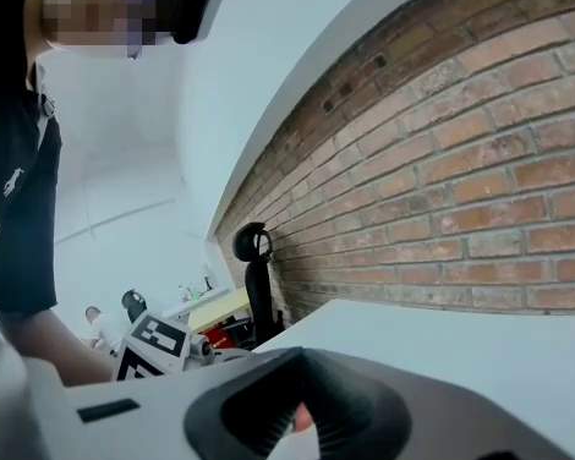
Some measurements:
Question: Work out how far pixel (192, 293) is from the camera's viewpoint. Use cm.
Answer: 209

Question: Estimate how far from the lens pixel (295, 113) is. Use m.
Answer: 0.61

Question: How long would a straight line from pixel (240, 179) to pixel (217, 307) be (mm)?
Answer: 971

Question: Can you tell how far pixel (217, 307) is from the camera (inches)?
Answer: 52

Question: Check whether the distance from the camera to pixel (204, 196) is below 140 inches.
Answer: yes

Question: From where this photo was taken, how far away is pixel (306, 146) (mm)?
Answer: 612

